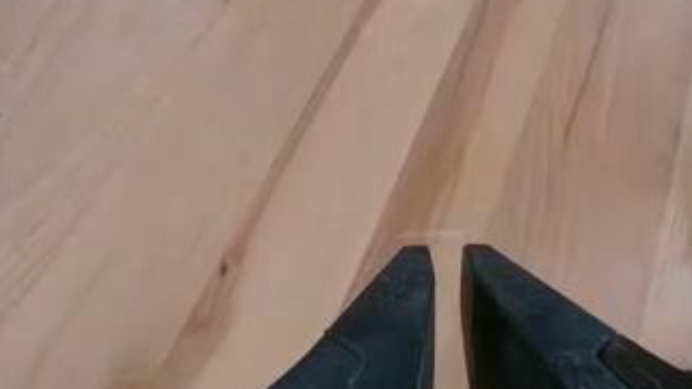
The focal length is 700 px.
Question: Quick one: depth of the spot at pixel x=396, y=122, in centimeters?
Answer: Its depth is about 28.8 centimeters.

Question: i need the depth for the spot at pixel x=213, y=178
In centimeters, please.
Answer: I'd estimate 24.7 centimeters.

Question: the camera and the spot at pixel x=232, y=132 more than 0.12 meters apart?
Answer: yes

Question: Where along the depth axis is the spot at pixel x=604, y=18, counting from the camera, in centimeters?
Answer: Its depth is about 36.6 centimeters.

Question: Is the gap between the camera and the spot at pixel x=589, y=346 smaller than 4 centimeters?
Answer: no

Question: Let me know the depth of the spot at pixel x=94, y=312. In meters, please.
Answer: It's roughly 0.220 meters from the lens.

